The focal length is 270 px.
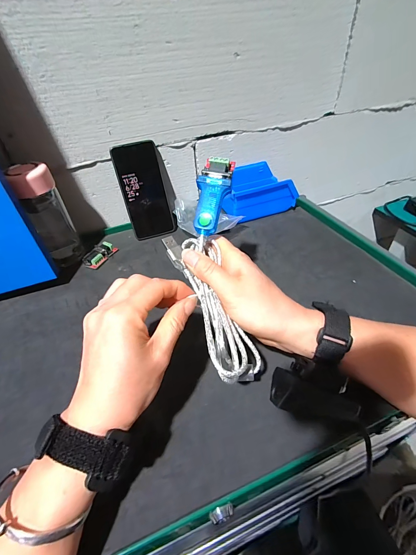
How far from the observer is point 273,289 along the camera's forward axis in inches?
9.48

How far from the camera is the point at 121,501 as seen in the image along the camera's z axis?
0.226 m

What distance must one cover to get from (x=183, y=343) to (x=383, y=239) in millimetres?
784

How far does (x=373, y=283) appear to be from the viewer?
392 millimetres

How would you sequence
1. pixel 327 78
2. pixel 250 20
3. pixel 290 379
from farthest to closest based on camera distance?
pixel 327 78 > pixel 250 20 > pixel 290 379

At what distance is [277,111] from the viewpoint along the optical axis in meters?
0.526

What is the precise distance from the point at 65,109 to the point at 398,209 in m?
0.817

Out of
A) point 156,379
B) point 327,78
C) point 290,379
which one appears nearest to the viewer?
point 156,379

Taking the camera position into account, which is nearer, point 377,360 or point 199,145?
point 377,360

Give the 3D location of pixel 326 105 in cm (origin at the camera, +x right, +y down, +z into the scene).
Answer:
(24.2, -35.0, 55.8)

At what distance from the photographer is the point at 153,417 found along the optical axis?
0.853 feet

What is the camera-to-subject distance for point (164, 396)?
0.274 meters

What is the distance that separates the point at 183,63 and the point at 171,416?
0.495 m

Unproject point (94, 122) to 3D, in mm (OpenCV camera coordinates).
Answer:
(-179, -244, 430)

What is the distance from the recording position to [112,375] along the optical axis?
0.602ft

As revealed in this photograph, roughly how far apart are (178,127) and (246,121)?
0.132 metres

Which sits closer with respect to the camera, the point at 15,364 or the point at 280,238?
the point at 15,364

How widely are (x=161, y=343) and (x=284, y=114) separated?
0.524m

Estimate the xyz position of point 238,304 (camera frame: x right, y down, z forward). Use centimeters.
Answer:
(2.7, 2.3, 23.8)

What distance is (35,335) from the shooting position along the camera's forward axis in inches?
14.38

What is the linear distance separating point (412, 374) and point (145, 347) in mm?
219

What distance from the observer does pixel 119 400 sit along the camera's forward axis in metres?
0.183

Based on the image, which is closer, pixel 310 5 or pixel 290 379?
pixel 290 379
